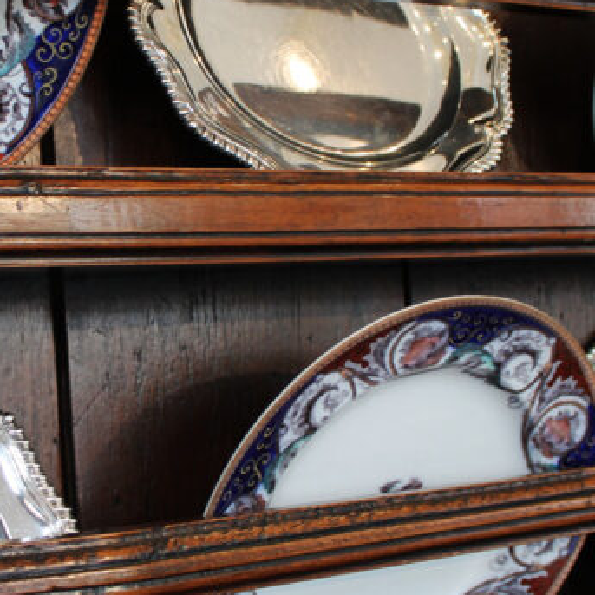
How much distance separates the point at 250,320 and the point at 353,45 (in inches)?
6.4

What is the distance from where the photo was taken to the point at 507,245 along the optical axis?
51 cm

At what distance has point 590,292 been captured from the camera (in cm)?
65

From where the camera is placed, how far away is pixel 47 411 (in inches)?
20.9

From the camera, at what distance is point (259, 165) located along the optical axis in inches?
20.6

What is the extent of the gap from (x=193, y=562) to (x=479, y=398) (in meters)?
0.19

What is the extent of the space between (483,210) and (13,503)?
0.25 m

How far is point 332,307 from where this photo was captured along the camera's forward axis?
592 millimetres

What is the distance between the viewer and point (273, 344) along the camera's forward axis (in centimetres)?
57

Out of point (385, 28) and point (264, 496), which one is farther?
point (385, 28)

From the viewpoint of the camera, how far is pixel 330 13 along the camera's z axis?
590mm

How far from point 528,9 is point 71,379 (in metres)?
0.29

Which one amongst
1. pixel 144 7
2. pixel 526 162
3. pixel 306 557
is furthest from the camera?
pixel 526 162

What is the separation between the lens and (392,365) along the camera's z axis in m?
0.50

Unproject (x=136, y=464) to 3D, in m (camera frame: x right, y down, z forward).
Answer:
(-0.08, 0.08, 0.54)

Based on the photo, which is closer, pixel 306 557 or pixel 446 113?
pixel 306 557

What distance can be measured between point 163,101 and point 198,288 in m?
0.10

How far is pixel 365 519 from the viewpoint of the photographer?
45 centimetres

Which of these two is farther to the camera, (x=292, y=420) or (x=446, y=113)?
(x=446, y=113)

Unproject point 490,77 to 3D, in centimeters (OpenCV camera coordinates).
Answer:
(11, -13, 61)

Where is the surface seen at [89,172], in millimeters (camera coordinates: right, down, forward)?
(-83, -50, 438)

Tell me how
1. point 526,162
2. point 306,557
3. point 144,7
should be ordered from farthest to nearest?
point 526,162 > point 144,7 > point 306,557

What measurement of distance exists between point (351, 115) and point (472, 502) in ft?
0.74
